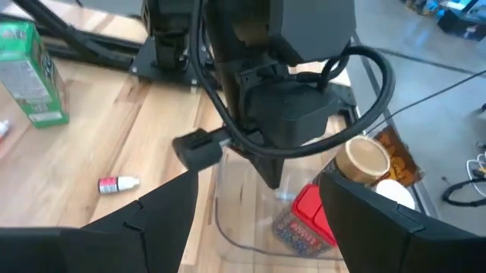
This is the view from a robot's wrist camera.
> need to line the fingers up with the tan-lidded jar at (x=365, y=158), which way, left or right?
It's right for the tan-lidded jar at (x=365, y=158).
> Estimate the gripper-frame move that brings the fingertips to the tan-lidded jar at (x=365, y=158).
You'd move 13.9 cm to the right, 7.2 cm down and 17.3 cm forward.
